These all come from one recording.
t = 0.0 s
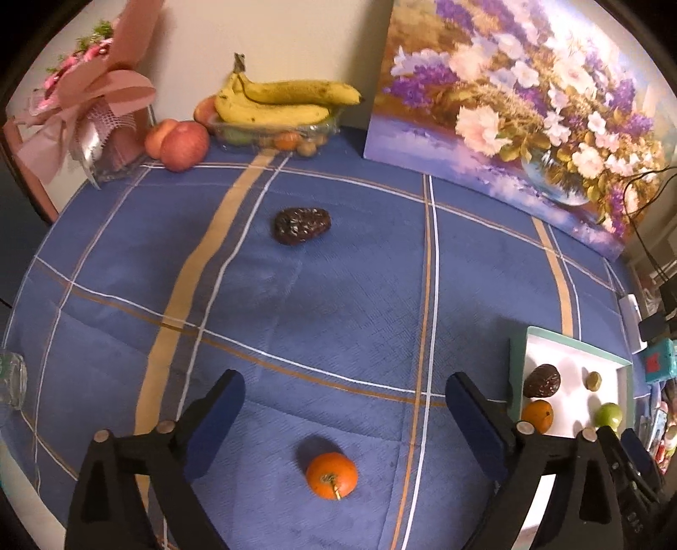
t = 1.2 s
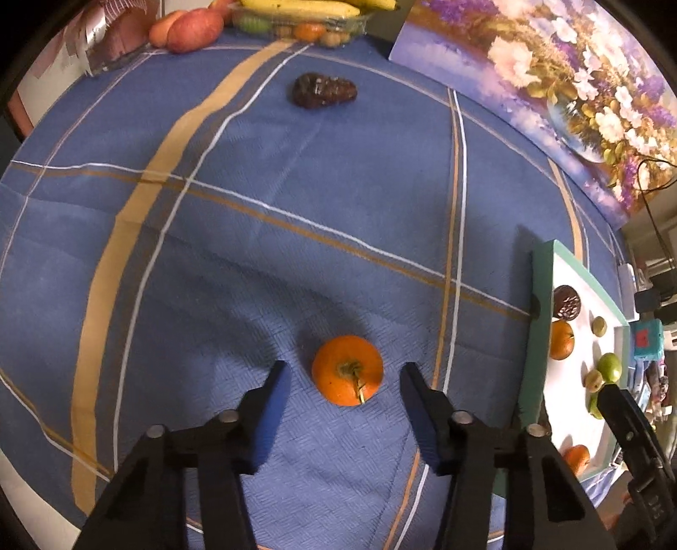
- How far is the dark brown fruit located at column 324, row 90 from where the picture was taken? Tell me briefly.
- 15.9 cm or so.
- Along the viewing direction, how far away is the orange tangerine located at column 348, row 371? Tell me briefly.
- Maybe 11.4 cm.
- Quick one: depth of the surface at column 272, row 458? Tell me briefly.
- 12.0 cm from the camera.
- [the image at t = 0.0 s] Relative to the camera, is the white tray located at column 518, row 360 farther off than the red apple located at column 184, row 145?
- No.
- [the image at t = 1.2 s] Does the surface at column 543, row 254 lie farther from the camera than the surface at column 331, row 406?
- Yes.
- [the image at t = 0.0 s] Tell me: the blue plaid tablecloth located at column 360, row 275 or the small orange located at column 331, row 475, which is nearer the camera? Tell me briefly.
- The closer one is the small orange.
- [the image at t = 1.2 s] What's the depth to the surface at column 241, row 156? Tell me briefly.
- Looks like 15.2 cm.
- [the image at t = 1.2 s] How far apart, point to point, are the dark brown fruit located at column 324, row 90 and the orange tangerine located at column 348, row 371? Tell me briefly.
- roughly 20.4 cm
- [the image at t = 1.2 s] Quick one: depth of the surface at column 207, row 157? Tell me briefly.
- The camera is 14.6 cm from the surface at column 207, row 157.
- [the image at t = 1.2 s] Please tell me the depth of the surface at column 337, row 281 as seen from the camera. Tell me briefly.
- 14.9 cm from the camera.
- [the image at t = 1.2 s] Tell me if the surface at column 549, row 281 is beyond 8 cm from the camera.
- Yes.
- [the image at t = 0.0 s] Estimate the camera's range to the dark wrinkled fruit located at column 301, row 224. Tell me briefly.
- It's about 23.2 cm away.
